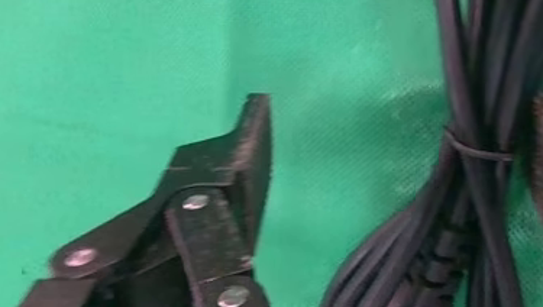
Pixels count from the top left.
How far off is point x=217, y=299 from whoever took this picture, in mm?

Roughly 97 mm from the viewpoint.

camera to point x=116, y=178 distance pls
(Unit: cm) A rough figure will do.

24 cm, roughly.

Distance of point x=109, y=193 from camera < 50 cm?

yes

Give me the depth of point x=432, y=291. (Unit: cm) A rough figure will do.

That's 17 cm.

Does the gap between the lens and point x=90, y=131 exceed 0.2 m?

yes

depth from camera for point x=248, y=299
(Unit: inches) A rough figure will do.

I'd estimate 4 in.

